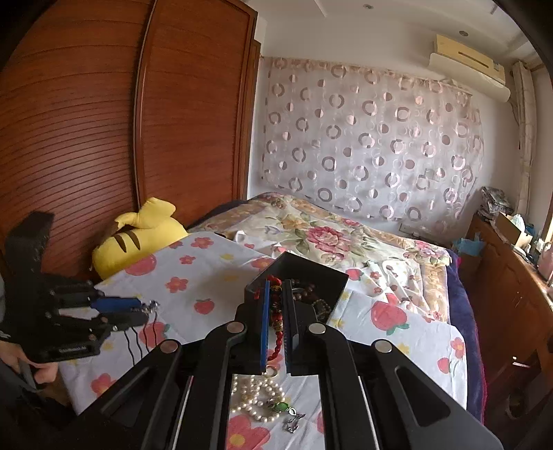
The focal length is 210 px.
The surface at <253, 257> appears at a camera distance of 46.9 centimetres.
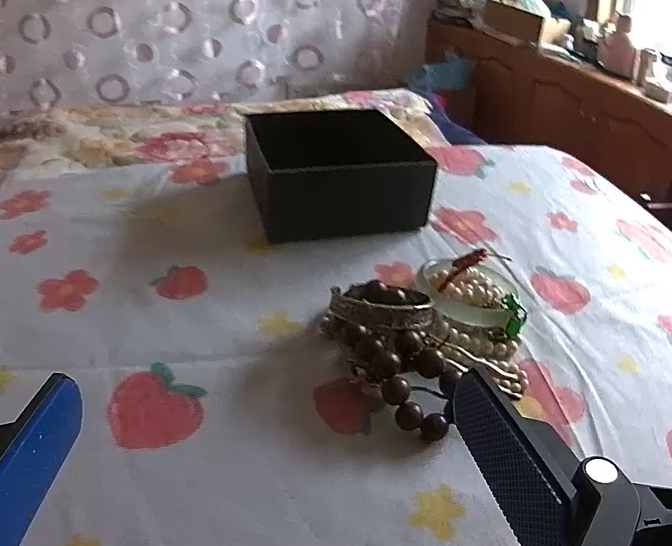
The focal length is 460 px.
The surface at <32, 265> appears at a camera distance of 28.4 centimetres.
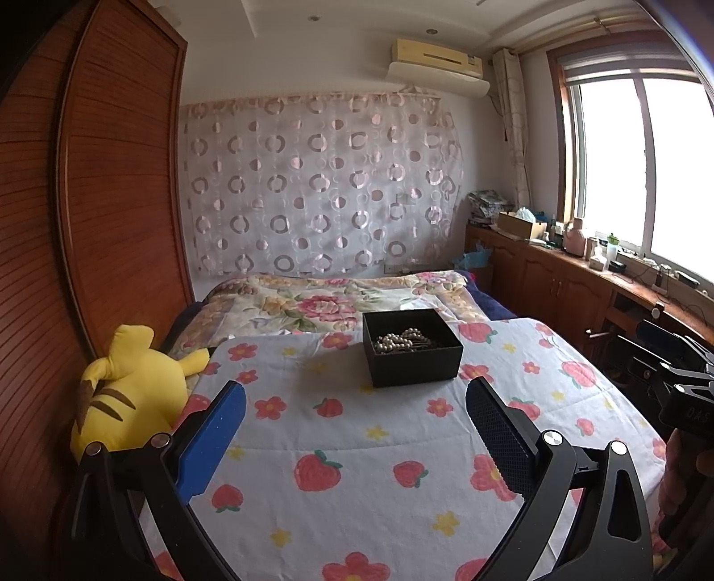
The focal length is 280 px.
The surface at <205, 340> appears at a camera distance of 87.0 centimetres.
